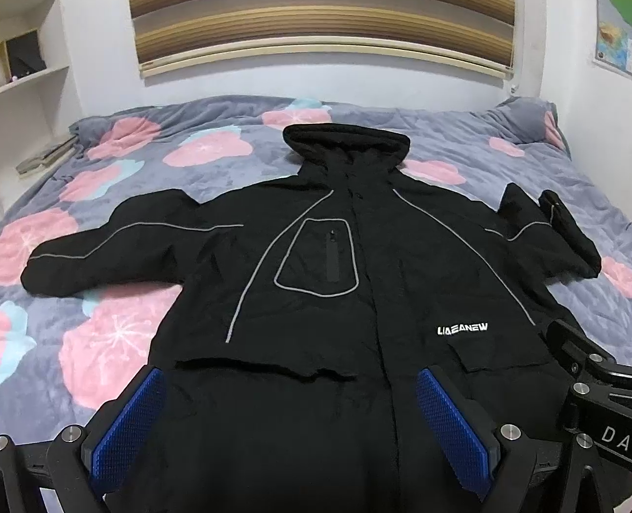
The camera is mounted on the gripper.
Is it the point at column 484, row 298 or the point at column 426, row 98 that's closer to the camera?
point at column 484, row 298
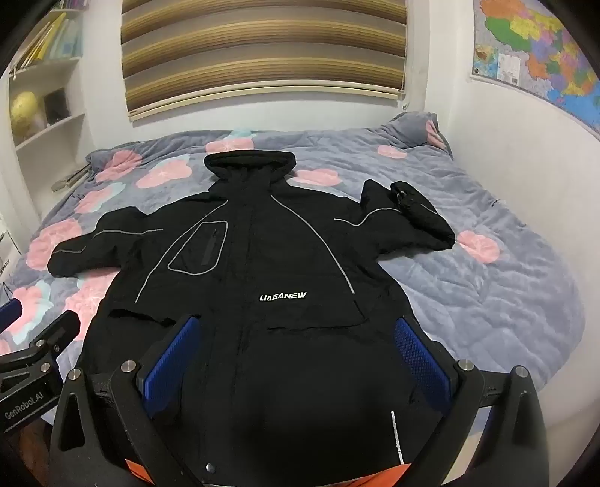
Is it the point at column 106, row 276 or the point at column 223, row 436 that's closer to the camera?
point at column 223, row 436
